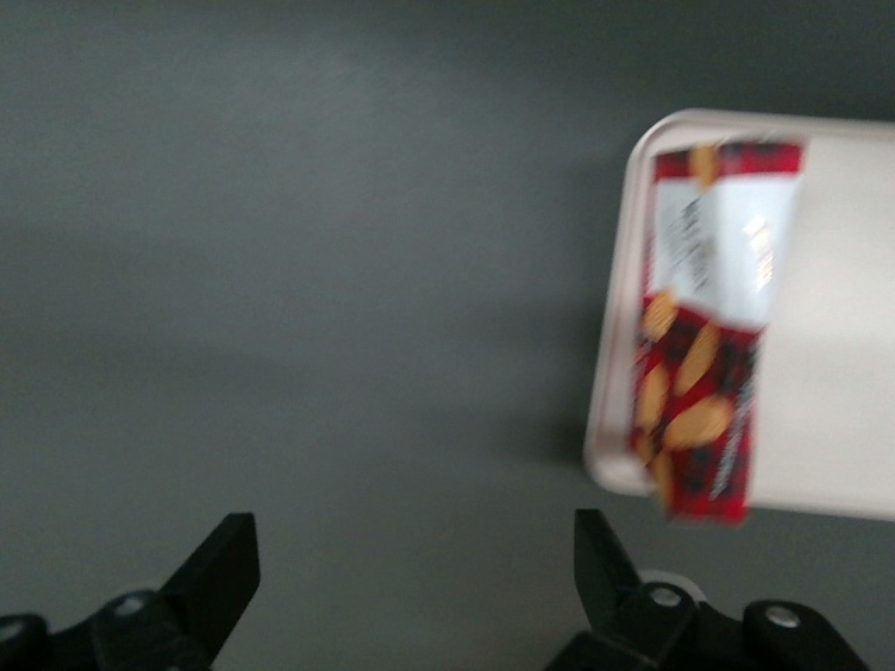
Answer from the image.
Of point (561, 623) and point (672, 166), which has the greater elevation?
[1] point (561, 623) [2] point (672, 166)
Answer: [2] point (672, 166)
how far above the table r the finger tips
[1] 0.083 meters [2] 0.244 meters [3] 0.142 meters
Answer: [2] 0.244 meters
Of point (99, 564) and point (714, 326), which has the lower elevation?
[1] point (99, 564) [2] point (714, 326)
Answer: [1] point (99, 564)
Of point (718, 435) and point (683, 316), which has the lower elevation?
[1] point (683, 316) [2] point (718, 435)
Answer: [1] point (683, 316)
